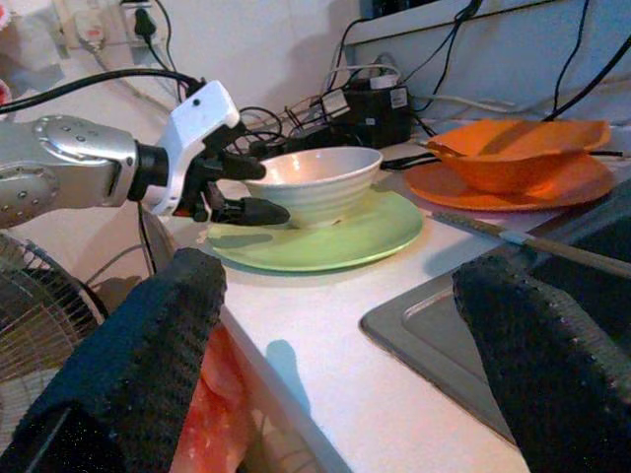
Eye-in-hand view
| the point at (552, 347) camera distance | 6.6cm. |
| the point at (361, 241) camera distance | 38.5cm. |
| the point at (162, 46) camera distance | 71.4cm. |
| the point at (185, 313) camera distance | 7.6cm. |
